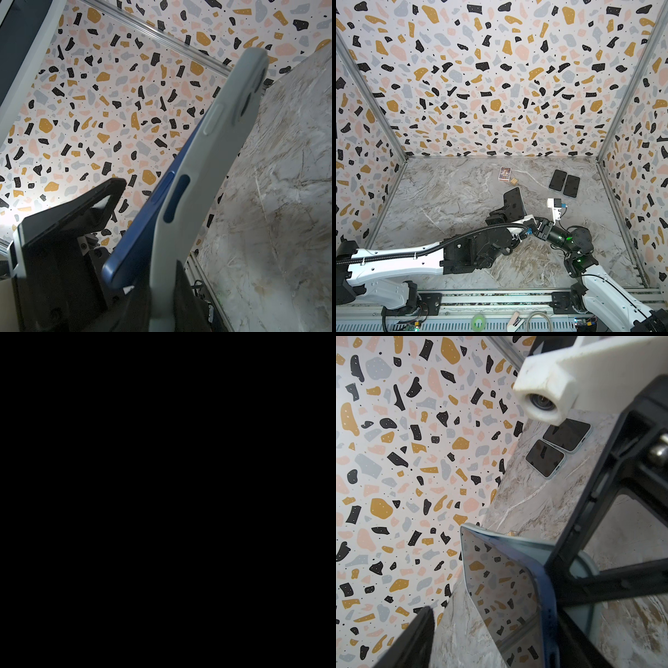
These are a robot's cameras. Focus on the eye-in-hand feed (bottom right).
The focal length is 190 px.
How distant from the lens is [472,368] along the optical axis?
2.059 feet

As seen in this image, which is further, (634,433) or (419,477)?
(419,477)

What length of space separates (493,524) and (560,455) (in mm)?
290

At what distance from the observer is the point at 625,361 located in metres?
0.089

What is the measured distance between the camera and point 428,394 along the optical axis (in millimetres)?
573

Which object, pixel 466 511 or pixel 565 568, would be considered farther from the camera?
pixel 466 511

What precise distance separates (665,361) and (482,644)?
1.845 ft

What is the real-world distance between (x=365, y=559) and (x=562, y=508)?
1.942 feet

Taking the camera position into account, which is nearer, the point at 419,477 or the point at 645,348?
the point at 645,348

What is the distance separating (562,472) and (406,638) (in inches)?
18.70

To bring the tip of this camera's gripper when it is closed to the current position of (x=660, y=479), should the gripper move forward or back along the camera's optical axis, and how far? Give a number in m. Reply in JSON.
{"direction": "back", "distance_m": 0.019}

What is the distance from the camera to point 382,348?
50.2cm

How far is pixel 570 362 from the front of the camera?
0.101 metres

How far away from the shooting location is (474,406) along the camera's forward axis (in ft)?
2.132

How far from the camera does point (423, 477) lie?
23.60 inches

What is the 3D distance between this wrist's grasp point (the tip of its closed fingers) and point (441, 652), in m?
0.670

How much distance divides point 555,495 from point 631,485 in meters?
0.389

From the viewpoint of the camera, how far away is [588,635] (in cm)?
8.3

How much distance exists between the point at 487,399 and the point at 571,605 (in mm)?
704

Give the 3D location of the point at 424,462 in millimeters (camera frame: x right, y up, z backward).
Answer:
(-255, 119, -594)

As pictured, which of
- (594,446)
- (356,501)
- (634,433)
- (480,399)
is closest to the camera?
(634,433)

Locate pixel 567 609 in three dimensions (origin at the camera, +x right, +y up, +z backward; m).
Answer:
(0.030, -0.046, -0.085)

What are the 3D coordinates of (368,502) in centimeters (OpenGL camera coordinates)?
(-40.0, -0.2, -53.1)

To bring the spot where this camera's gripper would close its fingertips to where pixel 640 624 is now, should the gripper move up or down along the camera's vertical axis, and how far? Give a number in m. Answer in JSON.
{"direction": "down", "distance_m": 0.103}

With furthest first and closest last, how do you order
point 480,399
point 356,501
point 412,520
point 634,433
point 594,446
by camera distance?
1. point 480,399
2. point 412,520
3. point 356,501
4. point 594,446
5. point 634,433

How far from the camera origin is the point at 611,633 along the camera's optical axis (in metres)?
0.282

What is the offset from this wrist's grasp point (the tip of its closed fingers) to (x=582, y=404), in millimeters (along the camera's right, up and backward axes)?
(57, 112, -32)
